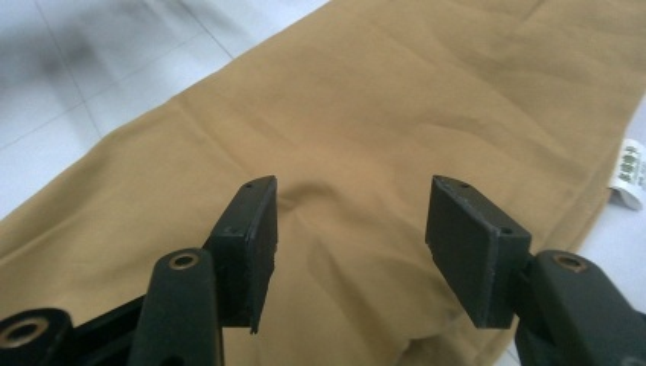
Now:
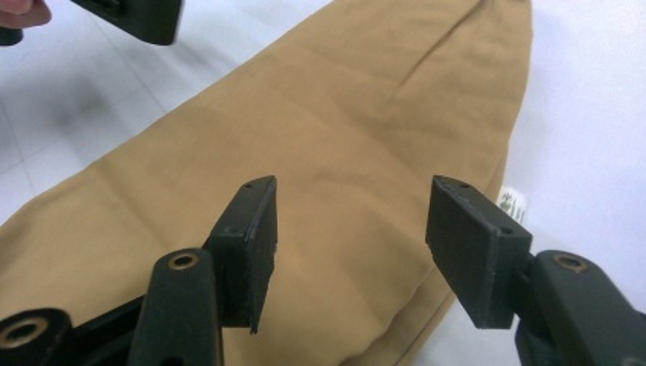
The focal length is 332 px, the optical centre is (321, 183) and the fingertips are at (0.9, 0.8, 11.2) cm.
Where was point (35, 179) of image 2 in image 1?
[98, 119]
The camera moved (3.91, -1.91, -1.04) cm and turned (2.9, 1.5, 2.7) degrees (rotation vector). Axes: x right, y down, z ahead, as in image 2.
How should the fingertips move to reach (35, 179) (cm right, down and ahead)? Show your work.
Same point in image 1: (98, 119)
Lens distortion: small
Corrected for the turn = (98, 119) rotated by (-2.9, -1.5, -2.7) degrees = (85, 146)
Parallax in x = 85 - 35 = 50 px
Pixels from centre = 85 - 321 = -236 px
Depth = (focal length * move right - pixels from centre * move ahead) / parallax = (332 * 3.91 - (-236) * (-1.04)) / 50 = (1298.12 - 245.44) / 50 = 1052.68 / 50 = 21.1 cm
Right of the camera ≈ -18.4 cm
Down from the camera ≈ -0.3 cm
Offset = (right, down, depth) - fingertips = (-18.4, -0.3, 21.1) - (0.9, 0.8, 11.2) = (-19.3, -1.1, 9.9) cm
Between the fingers? no
